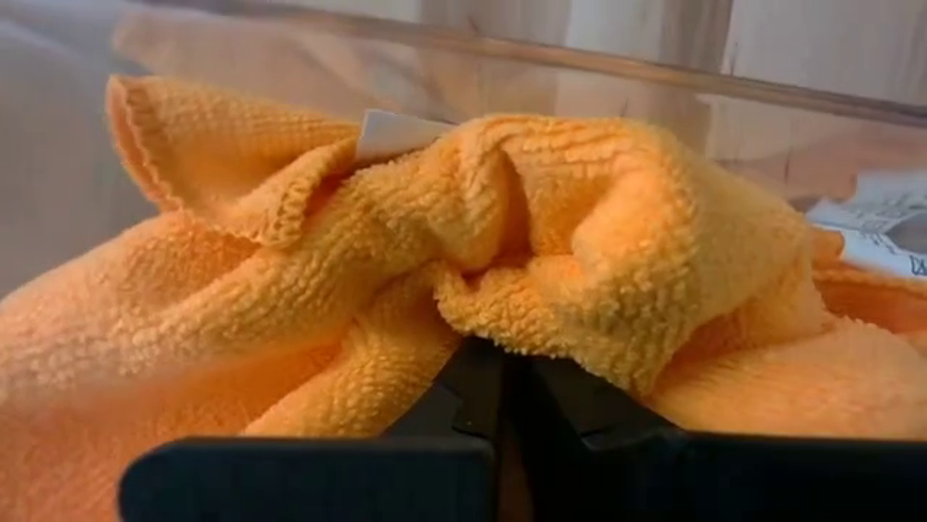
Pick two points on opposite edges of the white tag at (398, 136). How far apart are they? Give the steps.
True size ≈ 1.5 cm
Edges: (361, 136), (438, 136)
Size in the image = 438 − 361 = 77 px
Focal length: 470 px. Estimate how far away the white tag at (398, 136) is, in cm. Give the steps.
Distance = focal length × true size ÷ size in the image = 470 × 1.5 ÷ 77 = 9.2 cm
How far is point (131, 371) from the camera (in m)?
0.084
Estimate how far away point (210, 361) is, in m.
0.084
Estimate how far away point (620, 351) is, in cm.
8.0
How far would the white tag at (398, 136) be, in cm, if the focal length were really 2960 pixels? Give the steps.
Distance = focal length × true size ÷ size in the image = 2960 × 1.5 ÷ 77 = 57.7 cm
